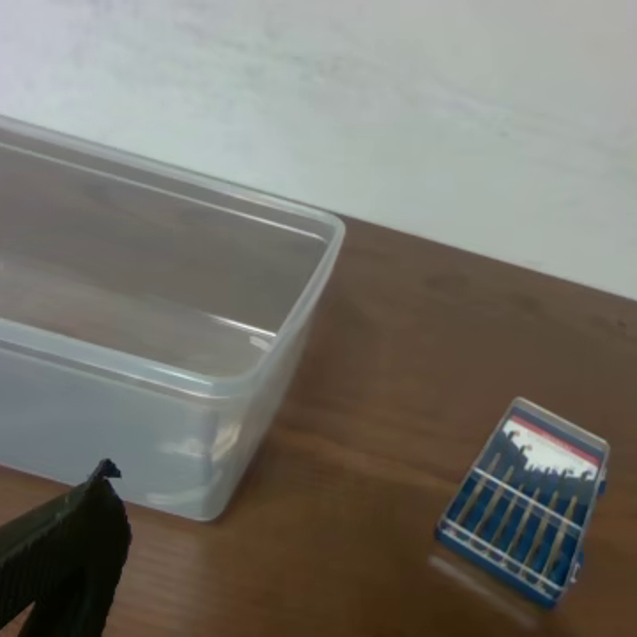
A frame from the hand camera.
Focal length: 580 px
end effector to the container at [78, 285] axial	29.9 centimetres
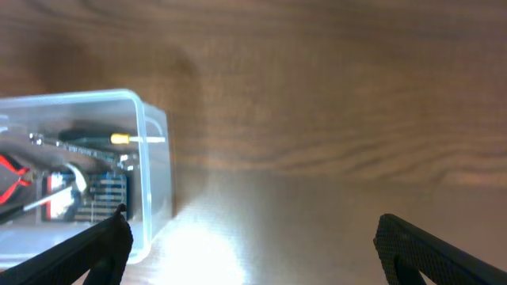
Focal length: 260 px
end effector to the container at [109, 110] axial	28.8 centimetres
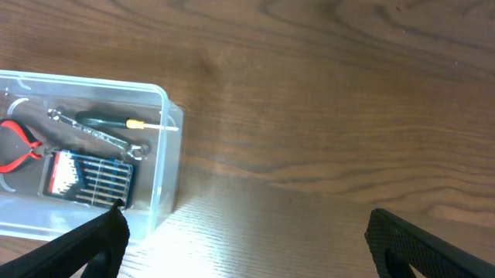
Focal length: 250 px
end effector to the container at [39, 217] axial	20.6 centimetres
